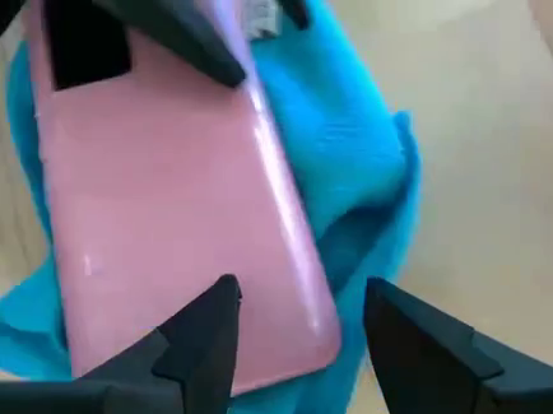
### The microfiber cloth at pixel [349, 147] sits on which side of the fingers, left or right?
right

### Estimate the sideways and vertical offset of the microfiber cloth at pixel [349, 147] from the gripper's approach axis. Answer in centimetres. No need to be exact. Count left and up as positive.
[-1, 4]

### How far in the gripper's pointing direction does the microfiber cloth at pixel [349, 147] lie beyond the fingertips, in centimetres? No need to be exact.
3

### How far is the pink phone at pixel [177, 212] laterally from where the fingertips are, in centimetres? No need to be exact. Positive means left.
4

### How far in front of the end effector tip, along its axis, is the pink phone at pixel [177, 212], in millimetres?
14

